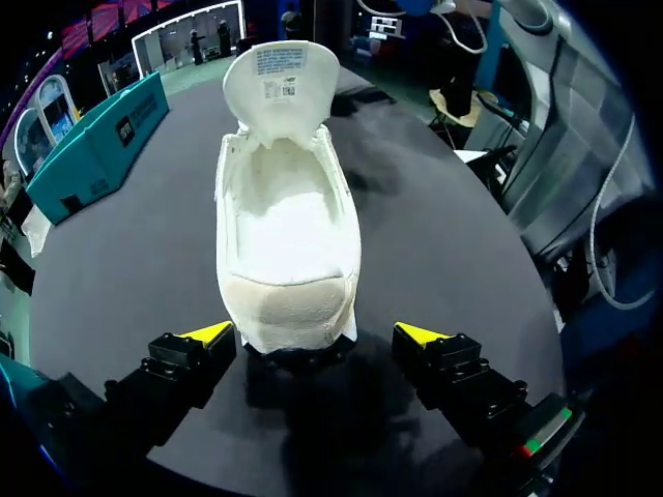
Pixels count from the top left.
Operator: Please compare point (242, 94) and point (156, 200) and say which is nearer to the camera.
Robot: Point (242, 94).
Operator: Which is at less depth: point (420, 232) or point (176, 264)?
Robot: Point (176, 264).
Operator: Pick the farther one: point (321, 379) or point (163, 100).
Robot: Point (163, 100).
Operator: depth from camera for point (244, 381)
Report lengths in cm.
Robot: 14.6 cm.
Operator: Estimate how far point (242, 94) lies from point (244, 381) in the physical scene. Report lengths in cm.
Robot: 21.1 cm.
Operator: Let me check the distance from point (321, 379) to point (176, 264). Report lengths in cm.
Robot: 18.1 cm.
